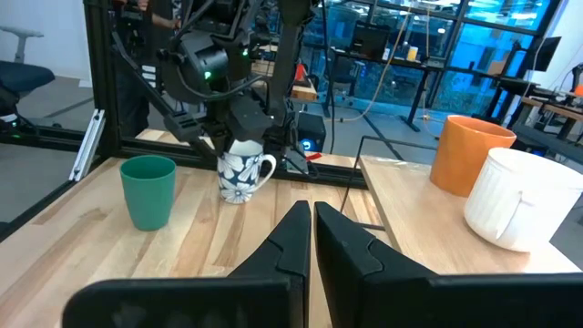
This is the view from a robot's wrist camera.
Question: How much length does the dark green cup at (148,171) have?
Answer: 11.6 cm.

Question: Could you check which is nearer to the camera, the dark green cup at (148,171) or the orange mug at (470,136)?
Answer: The orange mug.

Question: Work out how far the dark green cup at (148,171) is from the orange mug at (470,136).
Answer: 47.2 cm.

